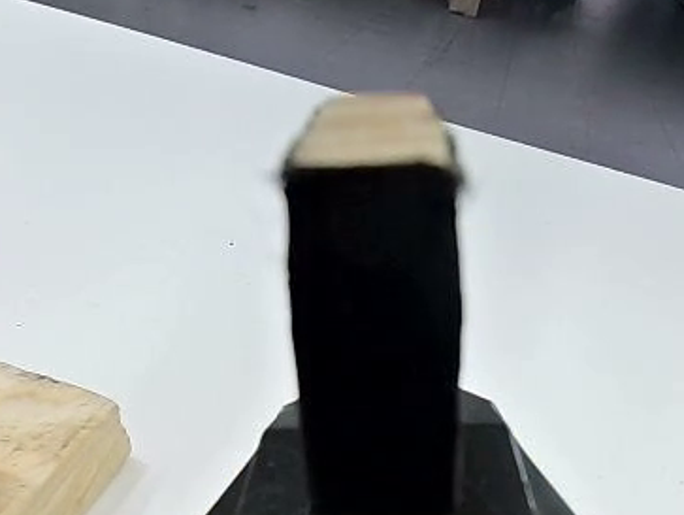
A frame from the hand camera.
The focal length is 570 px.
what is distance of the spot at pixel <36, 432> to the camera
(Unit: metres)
0.151 m from the camera.
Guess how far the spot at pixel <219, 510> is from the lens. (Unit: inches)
That's 2.4 in.
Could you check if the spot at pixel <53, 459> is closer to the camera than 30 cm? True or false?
True.
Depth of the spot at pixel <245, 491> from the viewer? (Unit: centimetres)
Estimated at 6.3 cm.
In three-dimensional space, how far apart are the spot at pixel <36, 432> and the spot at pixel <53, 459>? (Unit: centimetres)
Close to 1.2 cm.
